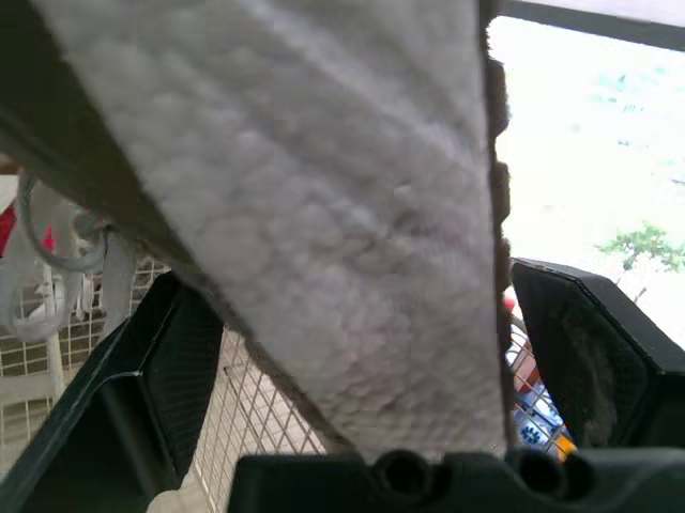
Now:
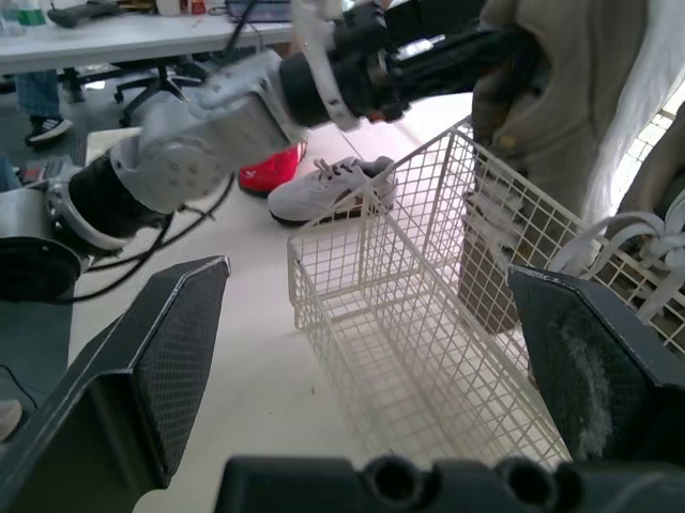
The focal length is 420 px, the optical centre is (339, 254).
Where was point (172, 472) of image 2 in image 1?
on the gripper
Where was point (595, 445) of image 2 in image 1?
on the gripper
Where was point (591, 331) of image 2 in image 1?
on the gripper
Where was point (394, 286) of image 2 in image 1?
hidden
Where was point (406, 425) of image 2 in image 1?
out of view
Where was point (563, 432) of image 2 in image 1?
on the gripper
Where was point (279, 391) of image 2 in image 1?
out of view
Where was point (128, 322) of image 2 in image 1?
on the gripper
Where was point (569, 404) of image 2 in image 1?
on the gripper
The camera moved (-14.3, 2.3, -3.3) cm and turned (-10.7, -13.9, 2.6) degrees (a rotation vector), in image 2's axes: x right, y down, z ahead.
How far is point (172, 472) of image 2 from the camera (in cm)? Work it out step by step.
In image 1: it moves with the camera, so can't triangulate
Depth ≈ 7.0 cm
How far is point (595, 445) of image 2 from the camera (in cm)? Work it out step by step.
In image 1: it moves with the camera, so can't triangulate
Depth ≈ 6.7 cm
